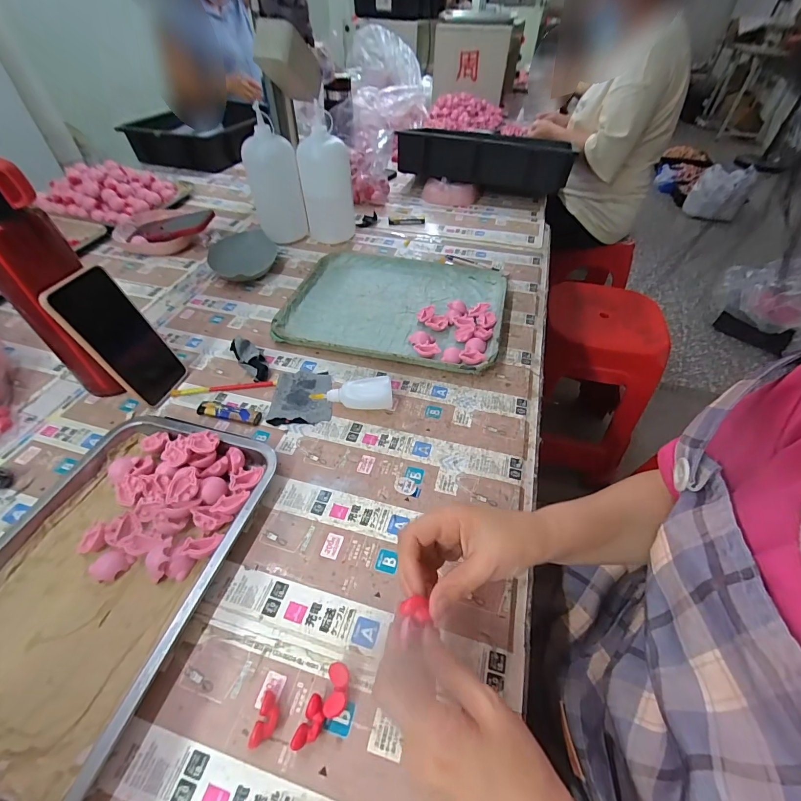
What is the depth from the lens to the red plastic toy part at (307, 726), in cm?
26.7
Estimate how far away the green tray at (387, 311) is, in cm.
61.6
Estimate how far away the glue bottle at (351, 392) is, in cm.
47.8
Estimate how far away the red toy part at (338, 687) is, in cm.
28.0
